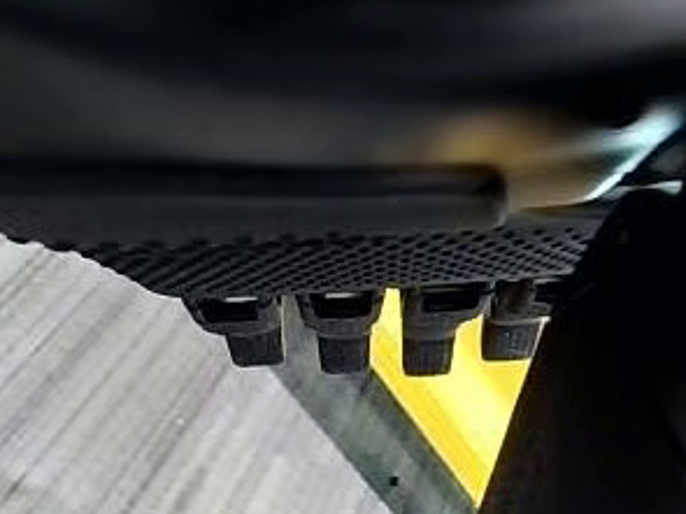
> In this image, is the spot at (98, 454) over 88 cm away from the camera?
No.
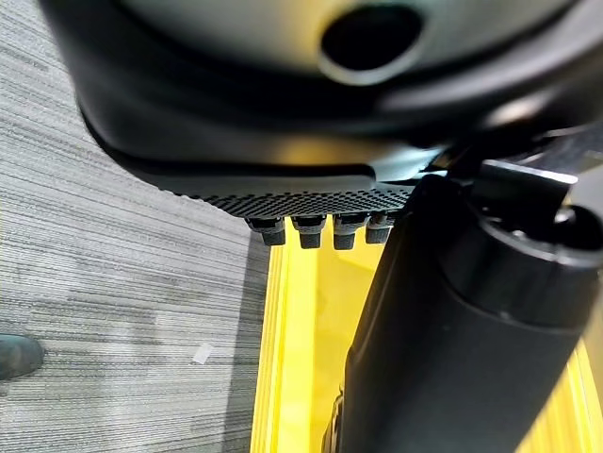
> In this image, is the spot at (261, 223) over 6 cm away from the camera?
Yes.
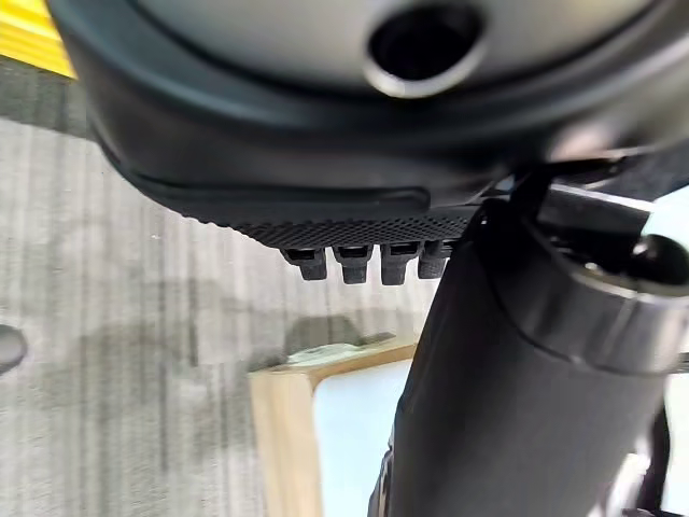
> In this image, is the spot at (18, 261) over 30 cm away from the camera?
Yes.
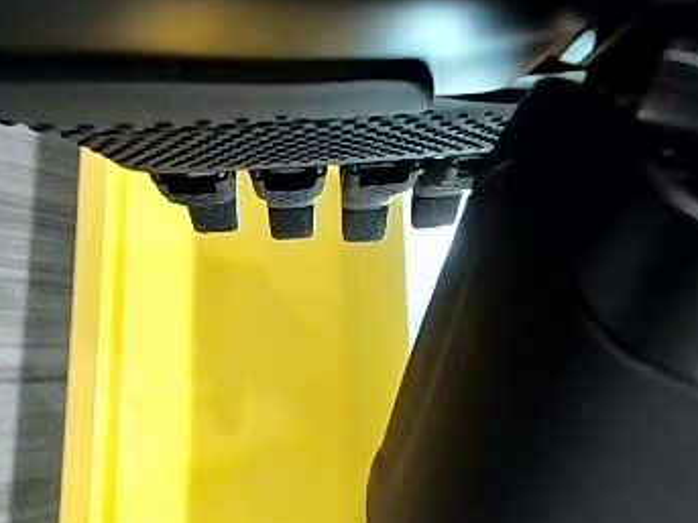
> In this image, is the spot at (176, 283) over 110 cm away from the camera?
No.
